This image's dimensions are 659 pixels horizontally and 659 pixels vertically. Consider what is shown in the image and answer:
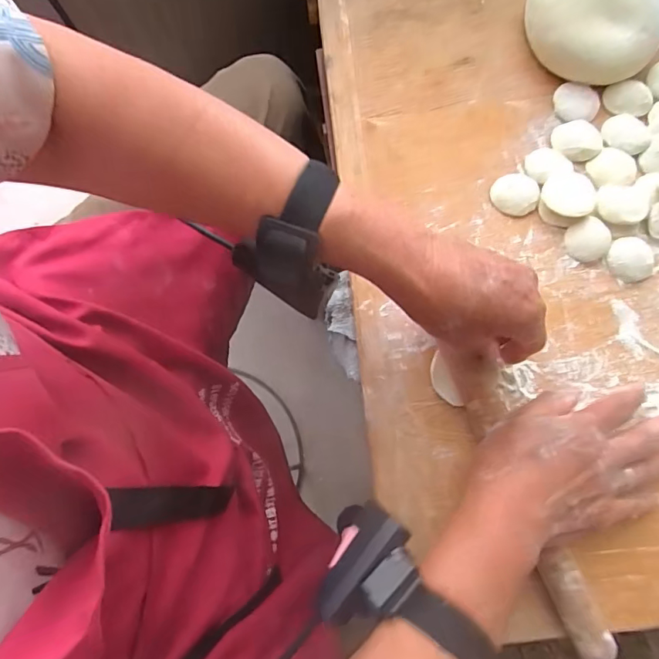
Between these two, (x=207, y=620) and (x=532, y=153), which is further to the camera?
(x=532, y=153)

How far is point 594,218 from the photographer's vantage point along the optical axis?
39.6 cm

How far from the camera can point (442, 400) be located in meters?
0.38

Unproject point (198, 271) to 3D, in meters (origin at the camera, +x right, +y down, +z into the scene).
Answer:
(-0.118, -0.053, 0.423)

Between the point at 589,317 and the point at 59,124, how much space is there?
395mm

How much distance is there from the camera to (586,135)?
0.41 m

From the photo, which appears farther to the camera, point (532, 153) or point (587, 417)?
point (532, 153)

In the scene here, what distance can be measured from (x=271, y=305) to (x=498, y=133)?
548mm

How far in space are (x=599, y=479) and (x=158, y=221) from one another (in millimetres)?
393

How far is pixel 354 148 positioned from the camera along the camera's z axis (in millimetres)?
423

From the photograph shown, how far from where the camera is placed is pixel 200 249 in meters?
0.42

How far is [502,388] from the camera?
381mm

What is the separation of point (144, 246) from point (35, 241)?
0.287ft

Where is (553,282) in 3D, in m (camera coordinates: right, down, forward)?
(0.190, -0.040, 0.397)

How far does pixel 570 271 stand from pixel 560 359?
7.7cm

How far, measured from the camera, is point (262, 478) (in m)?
0.49

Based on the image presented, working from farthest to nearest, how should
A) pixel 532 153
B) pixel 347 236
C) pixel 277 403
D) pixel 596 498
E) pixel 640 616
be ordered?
pixel 277 403 > pixel 532 153 > pixel 640 616 > pixel 596 498 > pixel 347 236

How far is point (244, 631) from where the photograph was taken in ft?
1.26

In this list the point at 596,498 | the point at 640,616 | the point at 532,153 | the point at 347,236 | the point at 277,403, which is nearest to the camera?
the point at 347,236

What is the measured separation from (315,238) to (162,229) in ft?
0.67

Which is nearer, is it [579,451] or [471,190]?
[579,451]

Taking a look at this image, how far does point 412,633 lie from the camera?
0.24 meters

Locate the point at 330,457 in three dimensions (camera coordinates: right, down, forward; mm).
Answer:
(2, 241, 885)
